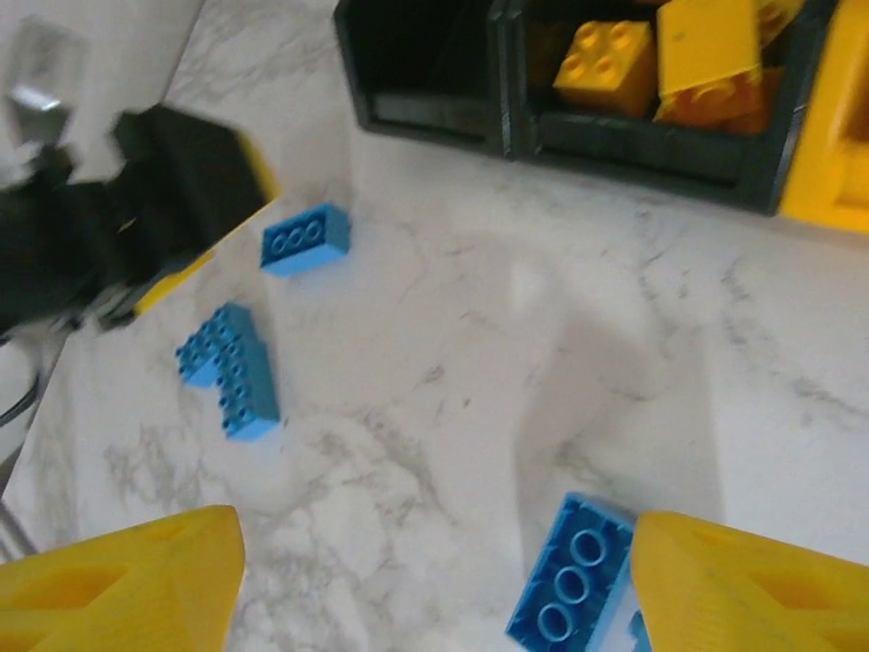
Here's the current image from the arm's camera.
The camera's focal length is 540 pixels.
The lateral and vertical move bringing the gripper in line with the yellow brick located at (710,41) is 9.9 cm right and 8.7 cm up.
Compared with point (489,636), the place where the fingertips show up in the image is higher.
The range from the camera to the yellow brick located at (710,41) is 19.4 cm.
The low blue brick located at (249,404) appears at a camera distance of 34.2 cm.
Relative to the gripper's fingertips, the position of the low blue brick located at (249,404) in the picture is higher.
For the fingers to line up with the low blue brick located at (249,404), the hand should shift 12.2 cm left.
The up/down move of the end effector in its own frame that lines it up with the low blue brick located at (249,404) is 11.4 cm down.
